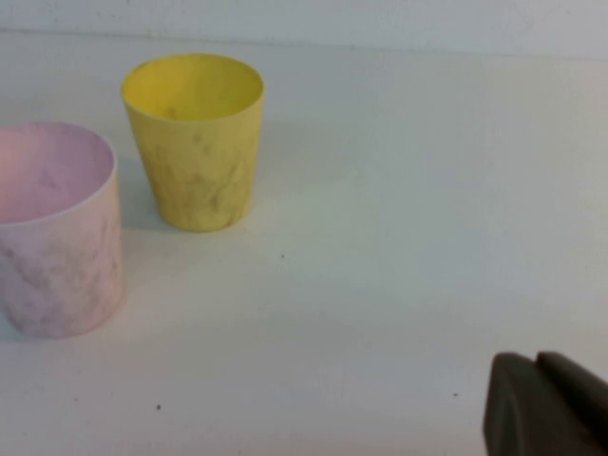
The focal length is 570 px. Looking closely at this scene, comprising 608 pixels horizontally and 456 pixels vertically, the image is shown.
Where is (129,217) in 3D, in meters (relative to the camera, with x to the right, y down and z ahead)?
(-0.108, -0.015, 0.363)

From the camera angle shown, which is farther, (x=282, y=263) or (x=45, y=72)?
(x=45, y=72)

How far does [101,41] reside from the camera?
1.818ft

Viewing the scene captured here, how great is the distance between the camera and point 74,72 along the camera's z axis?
50.7 cm

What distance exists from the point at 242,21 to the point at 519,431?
0.54 metres

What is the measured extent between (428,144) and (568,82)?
197mm

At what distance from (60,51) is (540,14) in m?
0.46

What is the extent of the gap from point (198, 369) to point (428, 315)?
12.9cm

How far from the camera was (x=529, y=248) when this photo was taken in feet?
1.21

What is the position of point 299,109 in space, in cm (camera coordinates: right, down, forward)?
(-0.2, -10.9, 47.8)

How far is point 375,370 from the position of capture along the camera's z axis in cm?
29.3

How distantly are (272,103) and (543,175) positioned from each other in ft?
0.73

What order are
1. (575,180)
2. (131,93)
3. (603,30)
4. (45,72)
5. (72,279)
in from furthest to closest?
(603,30) > (45,72) > (575,180) > (131,93) > (72,279)

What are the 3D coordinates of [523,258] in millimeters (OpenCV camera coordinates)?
(139, 11, 362)

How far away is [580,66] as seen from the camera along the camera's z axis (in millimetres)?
578

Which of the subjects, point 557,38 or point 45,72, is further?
point 557,38

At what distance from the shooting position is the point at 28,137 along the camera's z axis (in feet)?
0.93

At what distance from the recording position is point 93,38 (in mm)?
558

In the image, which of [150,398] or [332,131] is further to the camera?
[332,131]

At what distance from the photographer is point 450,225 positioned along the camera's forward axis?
1.247 ft

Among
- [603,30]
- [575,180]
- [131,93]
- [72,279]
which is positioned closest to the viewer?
[72,279]

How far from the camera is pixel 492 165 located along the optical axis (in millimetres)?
436

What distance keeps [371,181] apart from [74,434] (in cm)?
24.9
